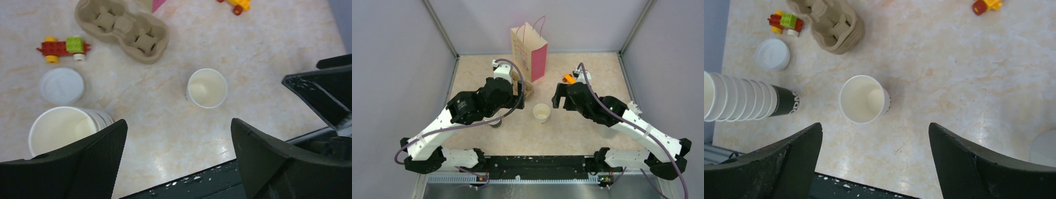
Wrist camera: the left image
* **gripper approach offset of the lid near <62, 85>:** 21.9 centimetres
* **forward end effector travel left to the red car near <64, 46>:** 29.7 centimetres
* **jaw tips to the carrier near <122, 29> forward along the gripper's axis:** 30.5 centimetres
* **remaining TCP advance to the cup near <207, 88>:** 26.5 centimetres
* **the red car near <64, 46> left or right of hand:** left
